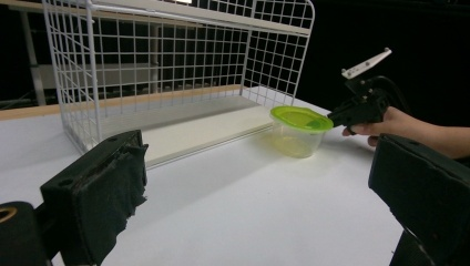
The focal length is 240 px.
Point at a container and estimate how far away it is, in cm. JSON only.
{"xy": [300, 135], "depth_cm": 39.0}
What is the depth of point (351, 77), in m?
0.387
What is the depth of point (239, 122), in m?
0.475
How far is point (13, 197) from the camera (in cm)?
24.4
